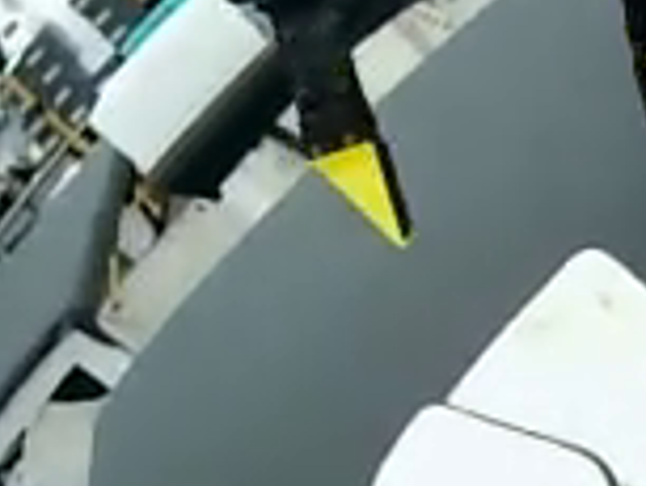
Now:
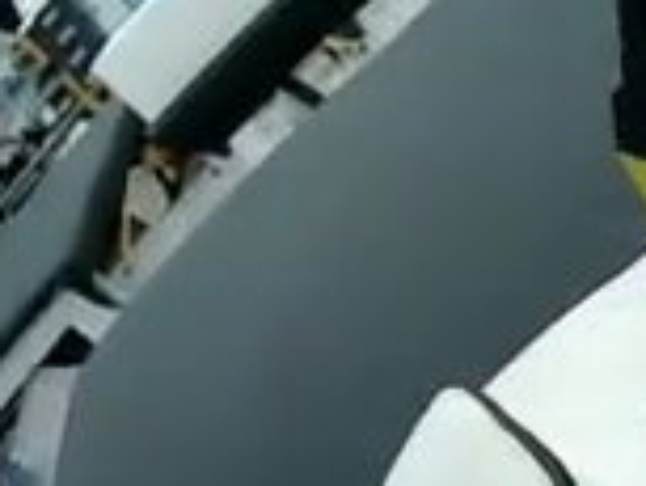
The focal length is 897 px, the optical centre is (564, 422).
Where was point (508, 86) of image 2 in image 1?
[470, 160]
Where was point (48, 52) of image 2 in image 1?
[34, 92]
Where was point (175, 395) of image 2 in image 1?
[195, 424]
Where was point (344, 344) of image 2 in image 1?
[340, 379]
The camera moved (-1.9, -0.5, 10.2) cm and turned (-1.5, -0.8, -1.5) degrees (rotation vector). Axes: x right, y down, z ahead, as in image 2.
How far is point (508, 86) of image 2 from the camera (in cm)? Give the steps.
In image 1: (470, 160)
Lens distortion: too large to triangulate
Depth by eye ~ 47.5 cm
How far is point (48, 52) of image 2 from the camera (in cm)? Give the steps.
In image 1: (34, 92)
Lens distortion: too large to triangulate
Depth by eye ~ 411.9 cm
